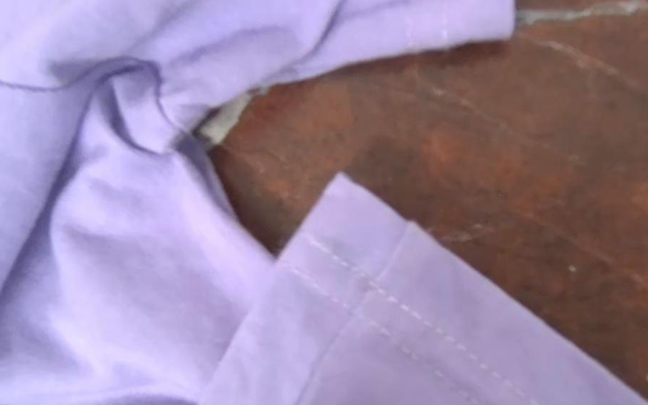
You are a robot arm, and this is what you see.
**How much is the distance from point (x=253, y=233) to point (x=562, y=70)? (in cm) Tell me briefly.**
Around 7.4 centimetres.

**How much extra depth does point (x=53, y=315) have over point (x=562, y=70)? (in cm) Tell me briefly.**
About 2.3 centimetres further away.

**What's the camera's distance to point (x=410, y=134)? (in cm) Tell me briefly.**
10.4 centimetres or so.

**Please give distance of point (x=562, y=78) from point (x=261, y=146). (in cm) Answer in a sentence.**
That's roughly 6.6 centimetres.

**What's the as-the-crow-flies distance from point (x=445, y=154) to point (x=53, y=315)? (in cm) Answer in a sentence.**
The distance is about 9.5 centimetres.

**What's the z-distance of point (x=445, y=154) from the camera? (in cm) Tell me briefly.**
Close to 10.1 centimetres.

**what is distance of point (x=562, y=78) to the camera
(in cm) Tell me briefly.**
Depth: 9.5 centimetres.

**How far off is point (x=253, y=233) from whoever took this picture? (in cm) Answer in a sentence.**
It's about 11.3 centimetres away.

